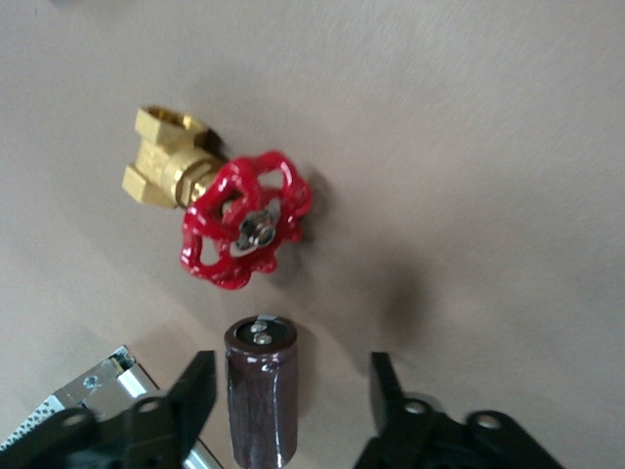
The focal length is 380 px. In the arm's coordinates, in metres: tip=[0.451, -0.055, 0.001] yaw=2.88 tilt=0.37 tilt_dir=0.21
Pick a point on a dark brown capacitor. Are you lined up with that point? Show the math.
Dark brown capacitor: at (261, 342)
Spot straight below the gripper: (291, 381)
Offset right in the picture ~ -0.006 m
Offset up in the picture ~ 0.025 m
Picture right, in the arm's axes = (cos(yaw), sin(yaw)) = (cos(2.88), sin(2.88)) = (-0.966, 0.259)
Picture up, in the arm's axes = (-sin(yaw), cos(yaw)) = (-0.259, -0.966)
Move = offset right * picture right + offset up * picture up = -0.006 * (-0.966, 0.259) + 0.025 * (-0.259, -0.966) = (-0.001, -0.026) m
Goal = tip + move = (0.451, -0.055) + (-0.001, -0.026) = (0.450, -0.081) m
Distance to move = sqrt((-0.001)**2 + (-0.026)**2) = 0.026 m
Lined up (within 0.02 m)? 0.026 >= 0.02, so no
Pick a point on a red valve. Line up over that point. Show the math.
Red valve: at (261, 219)
Spot straight below the gripper: (291, 381)
Offset right in the picture ~ 0.003 m
Offset up in the picture ~ 0.077 m
Picture right, in the arm's axes = (cos(yaw), sin(yaw)) = (cos(2.88), sin(2.88)) = (-0.966, 0.259)
Picture up, in the arm's axes = (-sin(yaw), cos(yaw)) = (-0.259, -0.966)
Move = offset right * picture right + offset up * picture up = 0.003 * (-0.966, 0.259) + 0.077 * (-0.259, -0.966) = (-0.023, -0.074) m
Goal = tip + move = (0.451, -0.055) + (-0.023, -0.074) = (0.428, -0.129) m
Distance to move = sqrt((-0.023)**2 + (-0.074)**2) = 0.077 m
Lined up before moving (within 0.02 m)? 0.077 >= 0.02, so no
